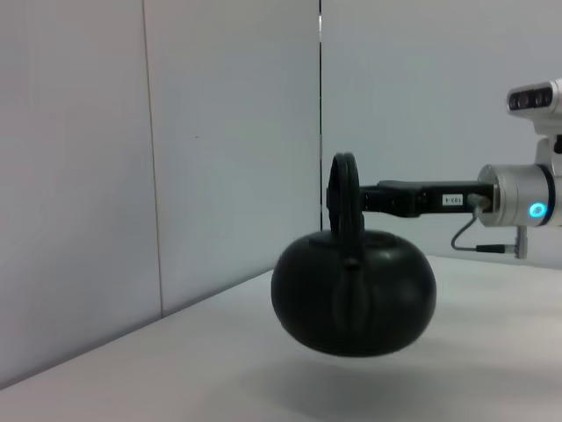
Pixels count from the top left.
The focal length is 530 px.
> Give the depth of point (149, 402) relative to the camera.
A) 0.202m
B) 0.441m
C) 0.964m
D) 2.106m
B) 0.441m
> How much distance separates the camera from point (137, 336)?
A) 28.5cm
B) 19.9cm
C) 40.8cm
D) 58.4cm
D) 58.4cm
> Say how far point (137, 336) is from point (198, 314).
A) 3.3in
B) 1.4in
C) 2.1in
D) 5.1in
A) 3.3in
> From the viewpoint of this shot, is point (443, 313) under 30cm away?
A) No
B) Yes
A) No
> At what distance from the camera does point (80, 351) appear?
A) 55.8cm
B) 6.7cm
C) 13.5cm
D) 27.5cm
A) 55.8cm
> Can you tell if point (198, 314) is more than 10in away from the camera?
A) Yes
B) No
A) Yes
